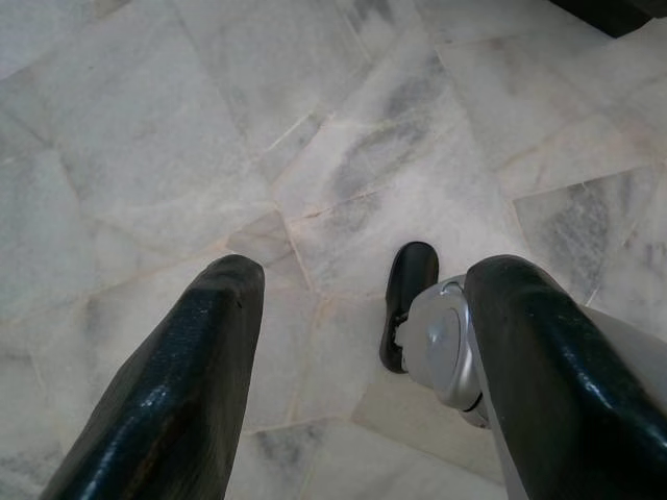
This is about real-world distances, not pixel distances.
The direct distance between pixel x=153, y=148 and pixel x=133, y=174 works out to 2.0 inches.
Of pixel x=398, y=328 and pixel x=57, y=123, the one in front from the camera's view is pixel x=398, y=328.
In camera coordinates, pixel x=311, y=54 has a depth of 26.0 inches.
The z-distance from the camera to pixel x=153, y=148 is 26.2 inches.
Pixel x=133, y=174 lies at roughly 26.2 inches from the camera.
